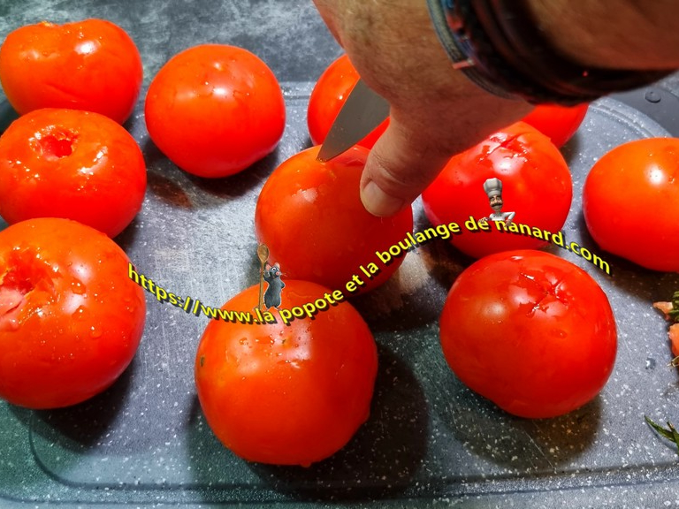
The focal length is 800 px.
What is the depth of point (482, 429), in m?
0.351
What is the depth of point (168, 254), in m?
0.397
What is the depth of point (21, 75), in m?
0.400
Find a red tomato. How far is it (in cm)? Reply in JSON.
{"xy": [41, 313], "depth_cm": 31.5}
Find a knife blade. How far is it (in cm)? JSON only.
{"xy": [354, 120], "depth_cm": 34.9}
